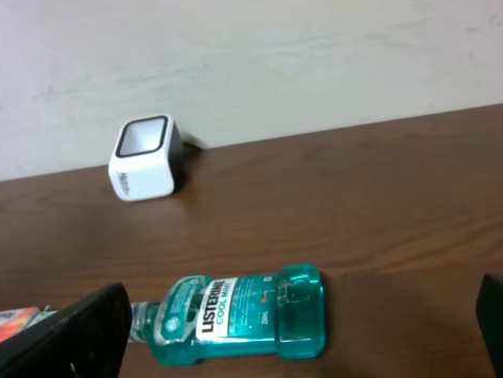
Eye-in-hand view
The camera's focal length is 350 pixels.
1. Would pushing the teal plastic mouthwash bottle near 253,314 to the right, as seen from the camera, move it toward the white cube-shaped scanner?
No.
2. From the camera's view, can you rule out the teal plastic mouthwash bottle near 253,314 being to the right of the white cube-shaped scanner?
No.
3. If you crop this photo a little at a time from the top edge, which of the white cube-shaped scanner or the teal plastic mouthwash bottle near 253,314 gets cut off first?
The white cube-shaped scanner.
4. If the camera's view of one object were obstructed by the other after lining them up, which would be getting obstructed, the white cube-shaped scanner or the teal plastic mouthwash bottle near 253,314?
The white cube-shaped scanner.
